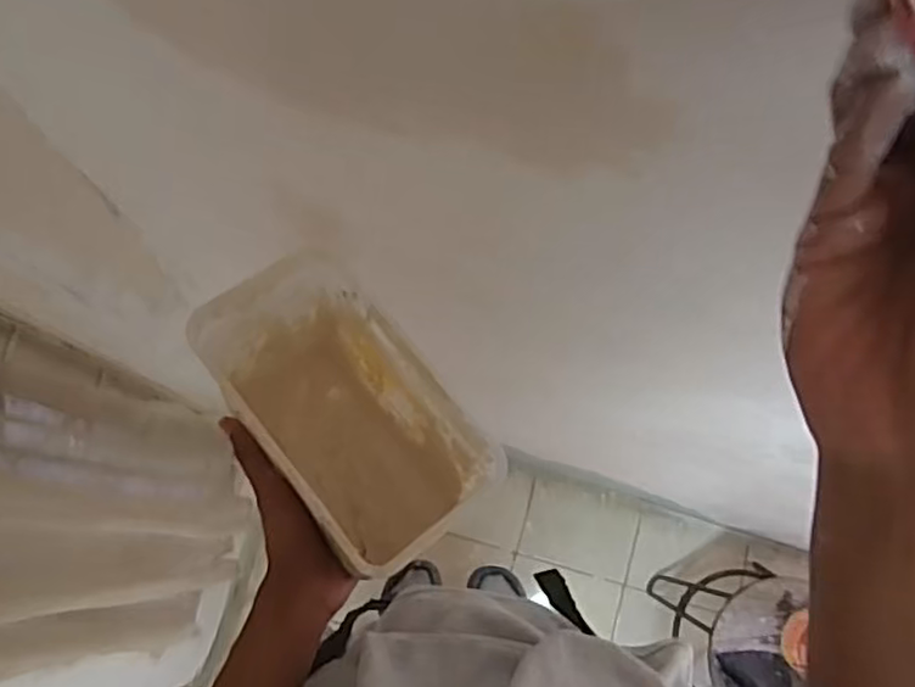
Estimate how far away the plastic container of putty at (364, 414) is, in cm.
52.0
